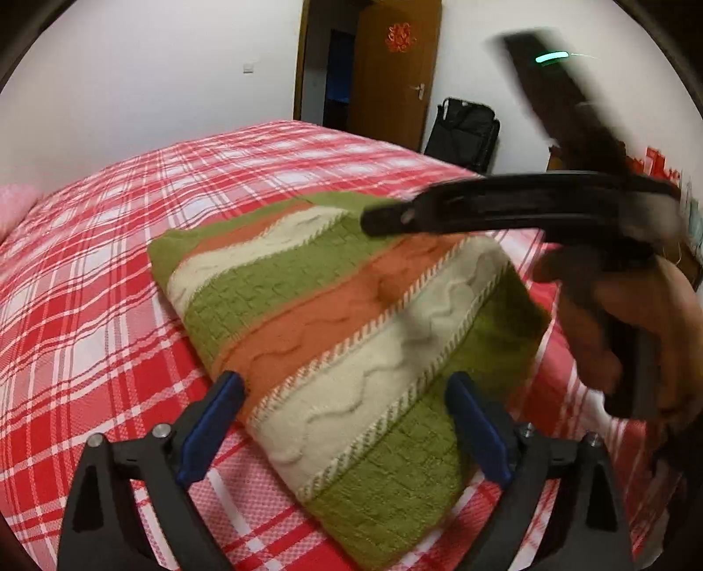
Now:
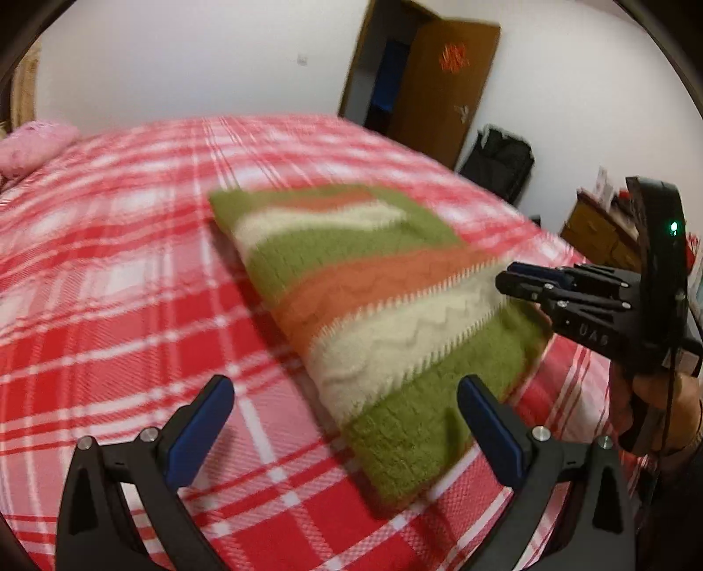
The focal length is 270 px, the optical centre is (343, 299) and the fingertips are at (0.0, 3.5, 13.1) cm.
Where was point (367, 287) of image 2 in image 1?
[300, 341]
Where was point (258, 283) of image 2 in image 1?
[198, 347]
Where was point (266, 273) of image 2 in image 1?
[202, 335]
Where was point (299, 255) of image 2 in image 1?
[238, 304]
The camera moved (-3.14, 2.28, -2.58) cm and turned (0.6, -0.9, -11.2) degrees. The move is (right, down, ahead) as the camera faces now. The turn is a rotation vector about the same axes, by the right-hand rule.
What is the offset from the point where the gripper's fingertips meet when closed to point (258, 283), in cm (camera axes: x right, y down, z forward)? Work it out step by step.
In image 1: (198, 347)
Lens distortion: too large to triangulate
Estimated depth ≈ 18.5 cm
Right of the camera ≈ -6.1 cm
Down from the camera ≈ -1.1 cm
From the fingertips = (right, down, depth) - fingertips = (-6.1, -1.1, 18.5) - (0.0, 3.5, 13.1) = (-6.1, -4.6, 5.4) cm
Between the fingers? no
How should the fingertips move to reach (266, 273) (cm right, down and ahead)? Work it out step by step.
In image 1: (202, 335)
Lens distortion: too large to triangulate
Estimated depth ≈ 17.9 cm
Right of the camera ≈ -5.3 cm
Down from the camera ≈ -1.8 cm
From the fingertips = (right, down, depth) - fingertips = (-5.3, -1.8, 17.9) - (0.0, 3.5, 13.1) = (-5.3, -5.3, 4.8) cm
Between the fingers? no
